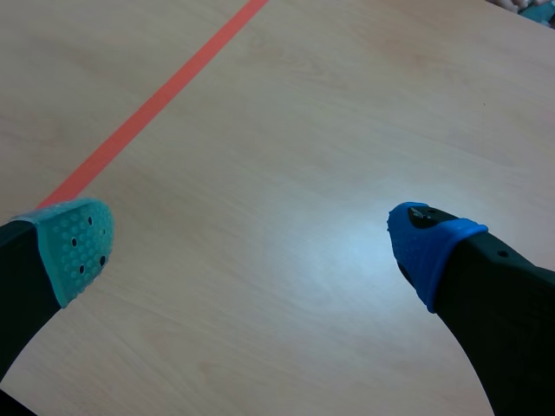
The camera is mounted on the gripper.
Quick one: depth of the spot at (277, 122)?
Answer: The depth is 14.7in.
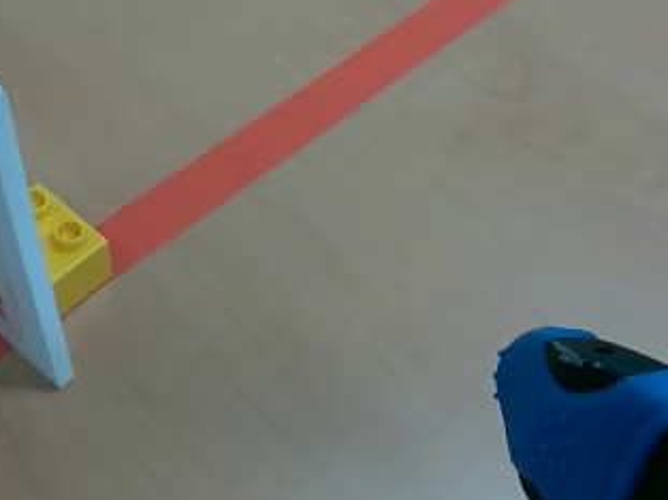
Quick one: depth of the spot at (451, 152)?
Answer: The depth is 12.3in.
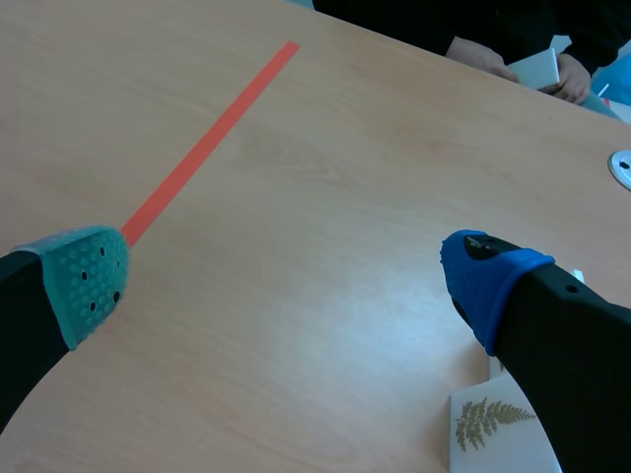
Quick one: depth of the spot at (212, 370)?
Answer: The depth is 11.8in.
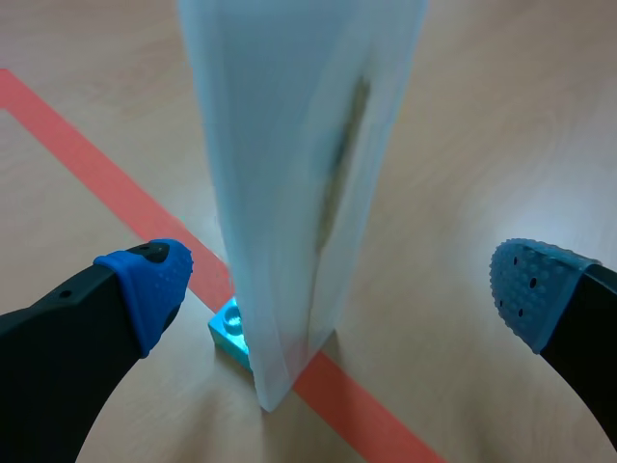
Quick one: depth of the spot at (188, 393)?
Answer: The depth is 5.8in.
